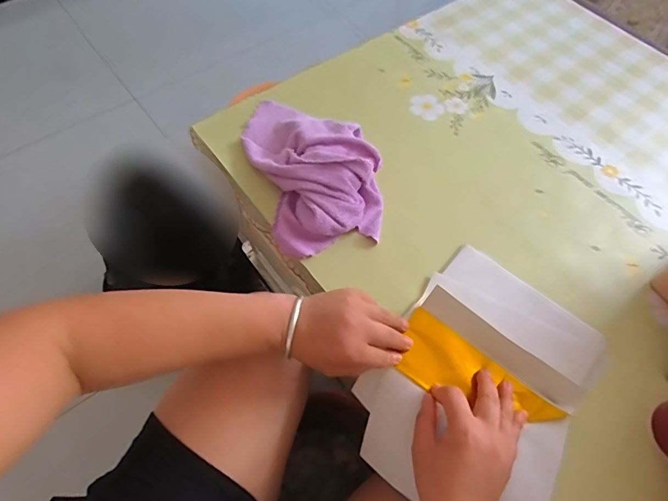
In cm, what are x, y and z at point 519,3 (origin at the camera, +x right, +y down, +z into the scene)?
(35.9, -48.0, 82.2)

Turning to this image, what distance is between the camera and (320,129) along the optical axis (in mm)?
600

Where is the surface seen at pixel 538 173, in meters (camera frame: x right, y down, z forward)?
(0.295, -0.111, 0.613)

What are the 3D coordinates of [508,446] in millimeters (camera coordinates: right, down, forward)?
(161, 181, 393)

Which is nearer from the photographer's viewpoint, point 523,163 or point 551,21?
point 523,163

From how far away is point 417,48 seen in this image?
75.1cm

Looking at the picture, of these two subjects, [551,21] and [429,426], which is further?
[551,21]

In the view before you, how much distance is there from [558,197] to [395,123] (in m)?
0.26

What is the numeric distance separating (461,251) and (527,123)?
0.926ft

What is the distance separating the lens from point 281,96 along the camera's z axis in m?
0.67

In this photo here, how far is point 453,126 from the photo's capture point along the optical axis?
26.06 inches

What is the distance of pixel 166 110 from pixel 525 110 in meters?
1.20

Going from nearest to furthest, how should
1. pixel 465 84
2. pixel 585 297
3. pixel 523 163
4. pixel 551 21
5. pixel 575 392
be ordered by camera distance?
pixel 575 392 → pixel 585 297 → pixel 523 163 → pixel 465 84 → pixel 551 21

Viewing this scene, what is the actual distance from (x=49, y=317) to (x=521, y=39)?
2.744 ft

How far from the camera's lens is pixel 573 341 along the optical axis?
0.47m

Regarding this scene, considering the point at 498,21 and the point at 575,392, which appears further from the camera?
the point at 498,21

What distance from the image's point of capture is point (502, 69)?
0.73 metres

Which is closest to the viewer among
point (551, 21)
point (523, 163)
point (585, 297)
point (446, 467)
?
point (446, 467)

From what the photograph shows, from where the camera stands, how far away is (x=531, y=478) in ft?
1.37

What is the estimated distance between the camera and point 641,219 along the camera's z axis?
0.58 meters

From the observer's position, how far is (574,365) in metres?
0.47

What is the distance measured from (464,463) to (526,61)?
67.8cm

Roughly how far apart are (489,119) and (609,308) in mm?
328
